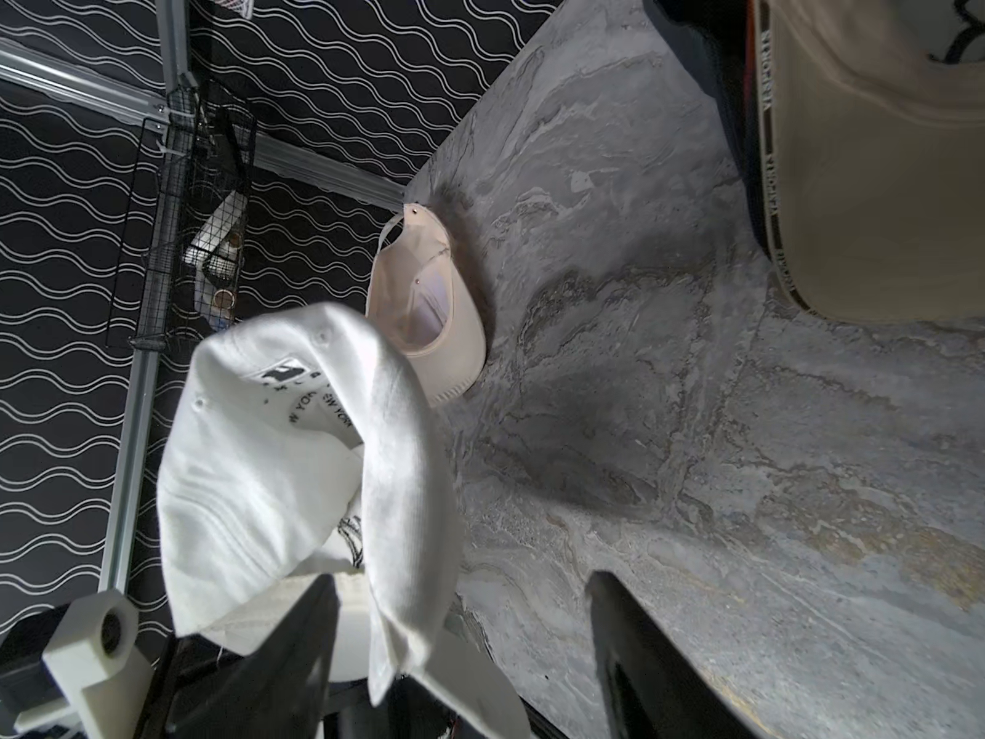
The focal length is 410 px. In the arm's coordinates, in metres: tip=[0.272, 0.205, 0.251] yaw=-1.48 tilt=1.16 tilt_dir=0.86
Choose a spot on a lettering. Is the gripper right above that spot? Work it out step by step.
Lettering: at (771, 161)
Spot straight below the gripper: (859, 534)
Gap right in the picture ≈ 0.038 m (measured parallel to the ground, though from here the point appears left of the landing spot)
Gap up in the picture ≈ 0.131 m
Picture right, in the arm's axes = (cos(yaw), sin(yaw)) = (cos(-1.48), sin(-1.48)) = (0.091, -0.996)
Picture up, in the arm's axes = (-sin(yaw), cos(yaw)) = (0.996, 0.091)
Move = gap right × picture right + gap up × picture up = 0.038 × (0.091, -0.996) + 0.131 × (0.996, 0.091) = (0.134, -0.026) m
Goal = tip + move = (0.272, 0.205) + (0.134, -0.026) = (0.406, 0.179) m
Distance to move = √(0.134² + (-0.026)²) = 0.136 m
Lined up (within 0.02 m)? 0.136 ≥ 0.02, so no
